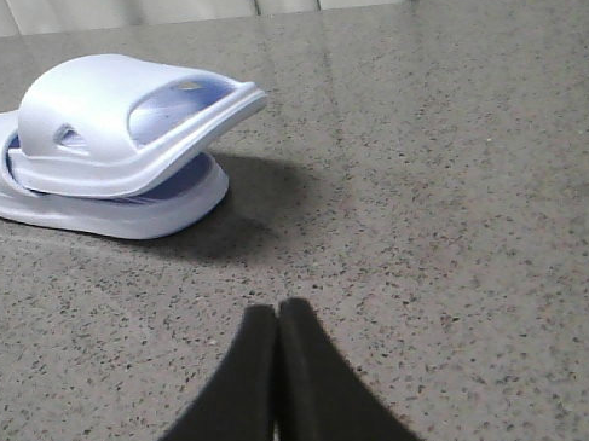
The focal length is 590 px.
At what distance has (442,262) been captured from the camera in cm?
28.6

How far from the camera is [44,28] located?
0.784 m

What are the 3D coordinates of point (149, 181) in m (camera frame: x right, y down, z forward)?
(-0.068, -0.018, 0.273)

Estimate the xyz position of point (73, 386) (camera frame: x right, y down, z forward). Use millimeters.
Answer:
(-101, 75, 275)

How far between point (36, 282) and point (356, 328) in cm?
19.3

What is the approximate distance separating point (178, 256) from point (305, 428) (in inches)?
10.56

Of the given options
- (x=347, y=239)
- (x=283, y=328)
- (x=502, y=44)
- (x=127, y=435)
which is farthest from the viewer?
(x=502, y=44)

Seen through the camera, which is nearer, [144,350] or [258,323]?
[258,323]

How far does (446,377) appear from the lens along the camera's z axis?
0.237 metres

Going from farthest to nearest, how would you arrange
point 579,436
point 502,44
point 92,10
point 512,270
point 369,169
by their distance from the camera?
point 92,10 > point 502,44 > point 369,169 > point 512,270 > point 579,436

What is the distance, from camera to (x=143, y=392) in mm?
263

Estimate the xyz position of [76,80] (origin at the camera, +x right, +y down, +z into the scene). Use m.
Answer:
(-0.116, -0.074, 0.309)

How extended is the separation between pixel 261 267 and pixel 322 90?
0.670 feet

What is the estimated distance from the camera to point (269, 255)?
318 mm

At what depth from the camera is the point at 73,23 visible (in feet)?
2.488

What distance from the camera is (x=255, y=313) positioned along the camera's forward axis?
0.356 ft

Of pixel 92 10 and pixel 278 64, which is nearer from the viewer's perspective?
pixel 278 64

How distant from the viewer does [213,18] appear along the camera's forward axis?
0.677 metres

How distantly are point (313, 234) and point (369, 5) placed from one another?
35.9 centimetres

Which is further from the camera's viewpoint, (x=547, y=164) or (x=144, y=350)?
(x=547, y=164)

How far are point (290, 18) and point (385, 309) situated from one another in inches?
17.03

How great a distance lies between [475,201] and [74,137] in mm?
216

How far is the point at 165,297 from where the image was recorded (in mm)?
309
